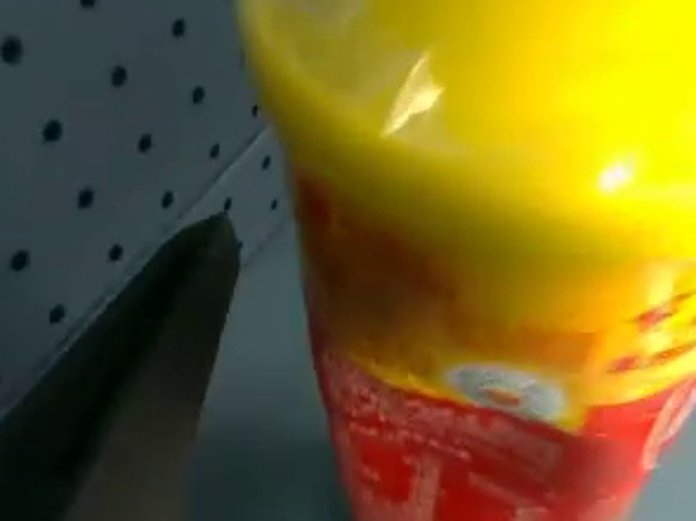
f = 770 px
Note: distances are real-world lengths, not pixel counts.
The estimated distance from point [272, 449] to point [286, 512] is 2.4 centimetres.
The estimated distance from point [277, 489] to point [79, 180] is 11.5 centimetres.
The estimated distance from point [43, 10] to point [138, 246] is 8.3 centimetres.
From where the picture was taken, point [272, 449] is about 27.5 centimetres away.
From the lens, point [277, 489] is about 26.5 centimetres away.
